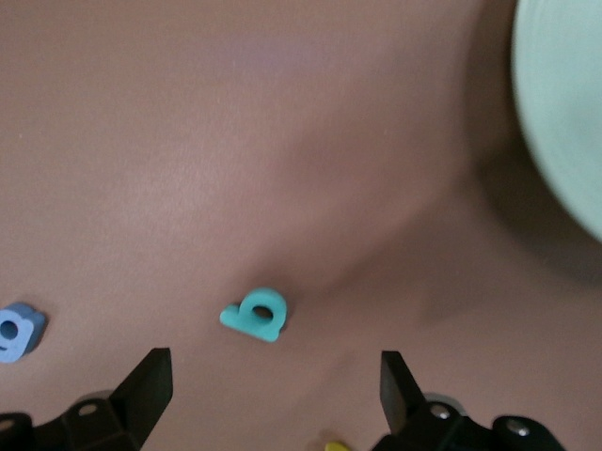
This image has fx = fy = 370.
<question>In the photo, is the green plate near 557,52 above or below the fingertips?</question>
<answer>above</answer>
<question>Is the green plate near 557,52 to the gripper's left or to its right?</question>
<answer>right</answer>
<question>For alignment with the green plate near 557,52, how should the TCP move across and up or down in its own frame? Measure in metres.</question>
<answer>0.120 right / 0.135 up</answer>
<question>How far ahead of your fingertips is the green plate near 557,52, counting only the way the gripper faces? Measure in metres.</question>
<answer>0.005</answer>
